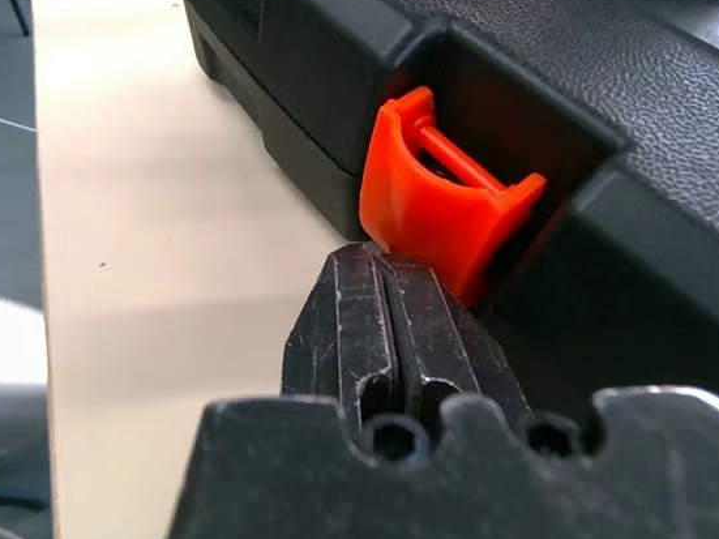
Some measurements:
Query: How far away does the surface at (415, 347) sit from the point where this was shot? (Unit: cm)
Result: 6.5 centimetres
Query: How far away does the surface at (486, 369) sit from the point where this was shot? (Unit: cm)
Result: 6.5 centimetres
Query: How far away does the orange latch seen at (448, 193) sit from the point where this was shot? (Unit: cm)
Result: 7.6 centimetres
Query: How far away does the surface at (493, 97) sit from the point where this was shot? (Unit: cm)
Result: 8.0 centimetres
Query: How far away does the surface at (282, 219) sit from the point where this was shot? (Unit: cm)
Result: 12.8 centimetres
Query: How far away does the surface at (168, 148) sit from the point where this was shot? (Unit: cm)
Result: 13.7 centimetres
